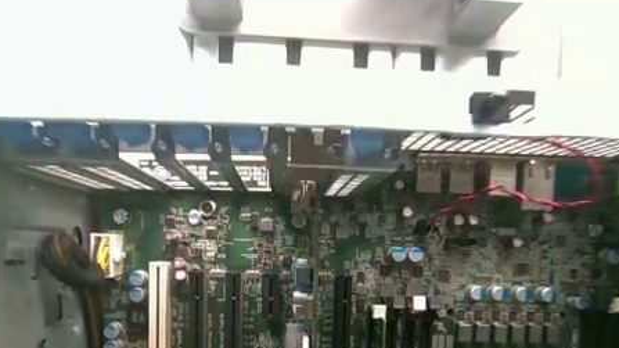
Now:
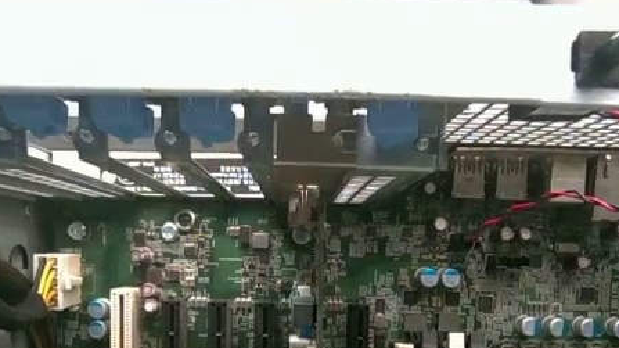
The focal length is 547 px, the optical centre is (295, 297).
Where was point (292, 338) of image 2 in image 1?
[295, 294]
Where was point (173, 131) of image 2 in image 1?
[221, 142]
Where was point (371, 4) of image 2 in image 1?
[353, 74]
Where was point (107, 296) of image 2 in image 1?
[145, 267]
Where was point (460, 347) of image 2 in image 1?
[422, 307]
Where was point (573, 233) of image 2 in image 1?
[511, 220]
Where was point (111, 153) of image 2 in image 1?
[177, 156]
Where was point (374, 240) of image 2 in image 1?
[356, 225]
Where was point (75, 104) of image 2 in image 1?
[154, 124]
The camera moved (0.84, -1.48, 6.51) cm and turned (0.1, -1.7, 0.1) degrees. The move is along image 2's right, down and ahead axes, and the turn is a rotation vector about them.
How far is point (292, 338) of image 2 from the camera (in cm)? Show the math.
Match in image 1: (295, 294)
Lens distortion: small
With the camera's turn undone = (295, 294) rotated by (-0.1, 1.7, -0.1) degrees = (311, 295)
Disparity in y = 295 - 338 = -43 px
Pixels from centre = 295 - 297 = -2 px
Depth = (focal length * move down - pixels from centre * move ahead) / disparity = (547 * (-1.48) - (-2) * 6.51) / (-43) = (-809.56 - (-13.02)) / (-43) = -796.54 / (-43) = 18.5 cm
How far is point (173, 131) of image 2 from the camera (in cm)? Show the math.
Match in image 1: (221, 142)
Lens distortion: small
With the camera's turn undone = (221, 142) rotated by (-0.1, 1.7, -0.1) degrees = (237, 144)
Disparity in x = 237 - 173 = 64 px
Pixels from centre = 237 - 295 = -58 px
Depth = (focal length * move right - pixels from centre * move ahead) / disparity = (547 * 0.84 - (-58) * 6.51) / 64 = (459.48 - (-377.58)) / 64 = 837.06 / 64 = 13.1 cm
